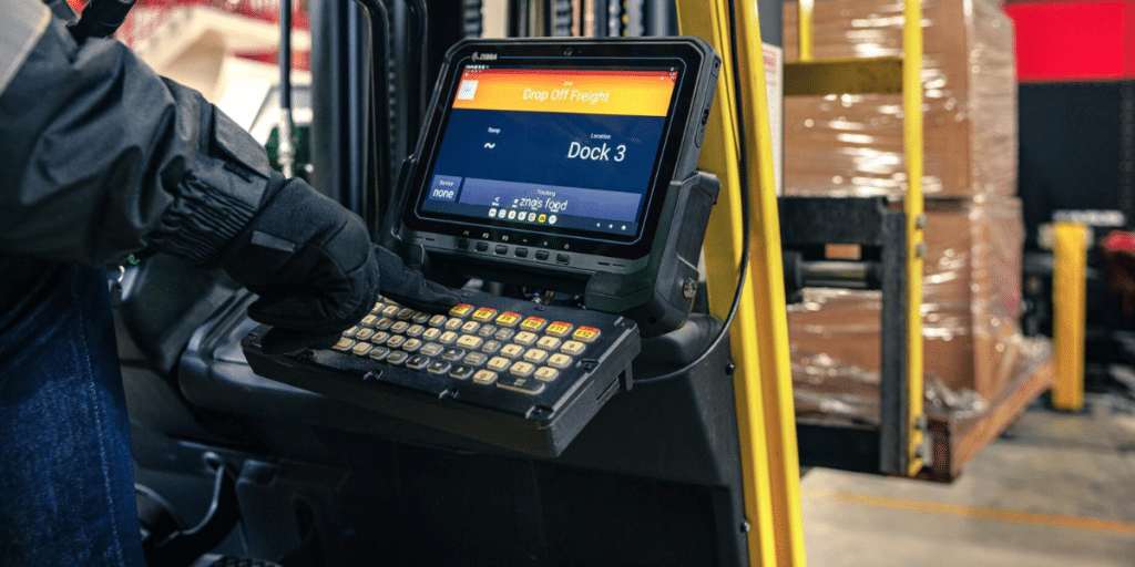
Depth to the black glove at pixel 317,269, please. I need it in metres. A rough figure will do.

The black glove at pixel 317,269 sits about 0.92 metres away.

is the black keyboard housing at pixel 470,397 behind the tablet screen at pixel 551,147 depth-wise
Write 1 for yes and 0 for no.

0

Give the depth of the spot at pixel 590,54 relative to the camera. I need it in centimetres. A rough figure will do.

About 105 centimetres.

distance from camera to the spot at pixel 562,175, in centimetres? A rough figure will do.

104 centimetres.

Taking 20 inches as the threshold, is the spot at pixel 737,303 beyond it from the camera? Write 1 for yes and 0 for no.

1

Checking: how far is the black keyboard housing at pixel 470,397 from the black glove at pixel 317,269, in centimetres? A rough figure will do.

Estimated: 14 centimetres.

